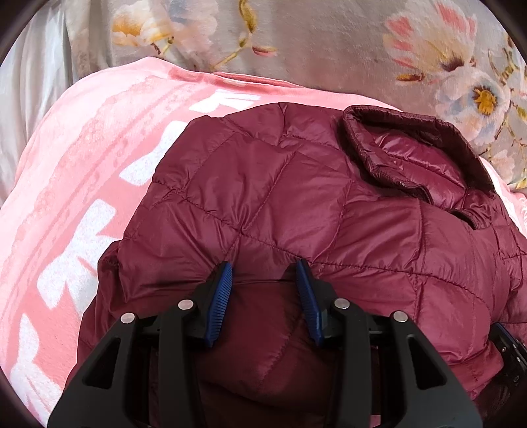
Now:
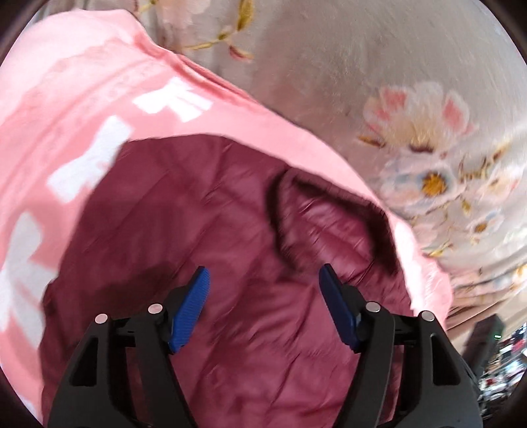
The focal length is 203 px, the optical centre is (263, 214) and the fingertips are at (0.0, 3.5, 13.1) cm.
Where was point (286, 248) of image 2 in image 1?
[374, 168]
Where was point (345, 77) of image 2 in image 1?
[354, 27]
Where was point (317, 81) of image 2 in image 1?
[336, 43]
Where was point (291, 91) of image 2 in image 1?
[322, 62]
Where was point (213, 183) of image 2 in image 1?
[282, 134]
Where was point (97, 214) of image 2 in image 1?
[169, 171]
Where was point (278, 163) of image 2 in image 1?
[338, 111]
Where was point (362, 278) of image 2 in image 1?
[463, 202]
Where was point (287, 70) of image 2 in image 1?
[309, 46]
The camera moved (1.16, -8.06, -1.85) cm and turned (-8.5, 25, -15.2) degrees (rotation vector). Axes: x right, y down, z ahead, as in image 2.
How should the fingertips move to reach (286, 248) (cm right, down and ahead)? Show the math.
Match in image 1: (374, 168)
Lens distortion: noticeable, but triangulation still works here
Without the rotation = (374, 168) rotated by (8.5, -25, 15.2) degrees = (289, 161)
Parallax in y = 161 - 248 = -87 px
Pixels from centre = 161 - 214 = -53 px
Depth = (focal length * move down - pixels from centre * move ahead) / parallax = (203 * (-8.06) - (-53) * (-1.85)) / (-87) = (-1636.18 - 98.05) / (-87) = -1734.23 / (-87) = 19.9 cm
Right of the camera = (x - centre x) * depth / focal length = (286 - 263) * 19.9 / 203 = 2.3 cm
Down from the camera = (y - centre y) * depth / focal length = (248 - 214) * 19.9 / 203 = 3.3 cm
From the fingertips = (right, down, depth) - fingertips = (2.3, 3.3, 19.9) - (0.0, 3.5, 13.1) = (2.3, -0.2, 6.8) cm
Would the fingertips close on that exact spot? no
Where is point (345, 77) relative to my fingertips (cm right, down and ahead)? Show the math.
Match in image 1: (354, 27)
Lens distortion: too large to triangulate
Estimated depth ~ 21.0 cm
Right of the camera ~ 11.0 cm
Down from the camera ~ -18.3 cm
From the fingertips = (right, down, depth) - fingertips = (11.0, -18.3, 21.0) - (0.0, 3.5, 13.1) = (11.0, -21.8, 7.9) cm
Would the fingertips close on that exact spot? no
